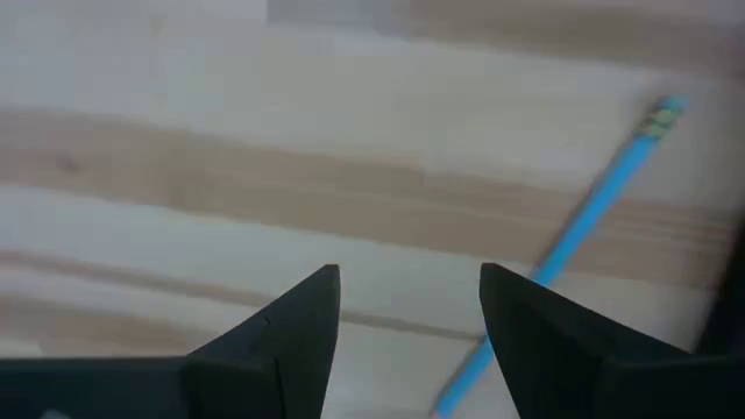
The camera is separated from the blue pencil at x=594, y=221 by 0.17 metres.
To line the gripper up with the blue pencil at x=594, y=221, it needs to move 0.09 metres right.
